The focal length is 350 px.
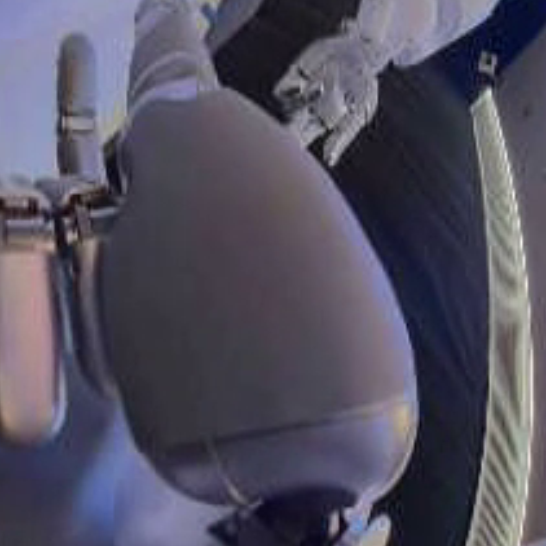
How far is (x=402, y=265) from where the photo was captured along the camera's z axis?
1.497 meters

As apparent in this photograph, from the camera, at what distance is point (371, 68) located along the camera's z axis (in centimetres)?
41.8

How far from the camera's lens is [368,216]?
143.9cm

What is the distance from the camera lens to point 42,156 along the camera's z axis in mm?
222

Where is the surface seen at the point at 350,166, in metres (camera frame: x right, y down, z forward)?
(0.333, -0.334, 1.458)

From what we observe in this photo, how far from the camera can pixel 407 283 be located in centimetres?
148.9

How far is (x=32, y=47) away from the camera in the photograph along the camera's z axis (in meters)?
0.139

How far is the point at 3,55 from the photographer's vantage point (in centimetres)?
12.2

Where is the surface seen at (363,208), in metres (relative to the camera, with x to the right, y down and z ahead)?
(0.370, -0.191, 1.432)

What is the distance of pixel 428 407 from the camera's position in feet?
4.592

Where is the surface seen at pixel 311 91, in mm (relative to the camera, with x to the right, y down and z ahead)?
(55, -173, 414)

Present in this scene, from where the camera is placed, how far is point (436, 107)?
7.353 feet

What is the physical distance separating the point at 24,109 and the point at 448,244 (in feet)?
6.421
